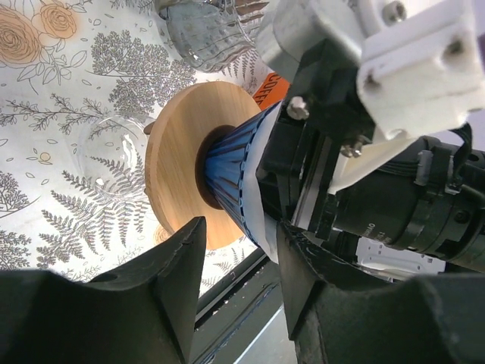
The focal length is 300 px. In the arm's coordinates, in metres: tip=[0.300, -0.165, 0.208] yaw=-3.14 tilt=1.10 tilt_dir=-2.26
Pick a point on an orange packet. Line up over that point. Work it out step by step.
Orange packet: at (273, 90)
Spot straight below the gripper: (174, 209)
Error right in the image ≈ 0.270 m
Error up in the image ≈ 0.130 m
Image right, in the arm's axes = (cos(yaw), sin(yaw)) = (cos(-3.14), sin(-3.14)) = (-1.000, -0.002)
Image up, in the arm's axes = (-sin(yaw), cos(yaw)) = (0.002, -1.000)
Move = error right × image right + error up × image up = 0.270 × (-1.000, -0.002) + 0.130 × (0.002, -1.000) = (-0.270, -0.131) m
Target = tip + move = (0.300, -0.165) + (-0.270, -0.131) = (0.030, -0.296) m
Distance to move = √((-0.270)² + (-0.131)²) = 0.300 m
Already lined up (within 0.02 m)? 0.300 ≥ 0.02, so no
